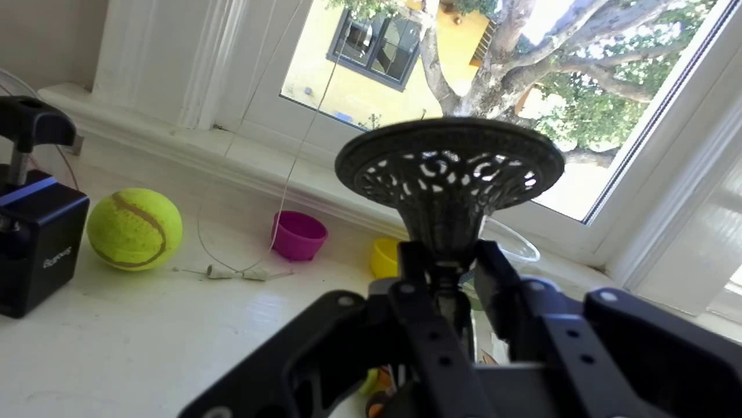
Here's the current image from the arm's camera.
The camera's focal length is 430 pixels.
Input: Which way, right or left in the camera's view, would the yellow tennis ball move if kicked on the side turned away from the yellow cup at (385, 259)?
Output: right
Input: Reading the scene right to left like a line of text, which comes first, the yellow cup at (385, 259) or the black clamp?
Output: the yellow cup
Input: If a push sent the yellow tennis ball sliding away from the magenta cup at (299, 235), which direction would it head from the camera's viewpoint, left or right?
Output: left
Input: Should a gripper that must stay clear of the black clamp avoid moving right from the magenta cup at (299, 235), as seen by the camera?
Output: no
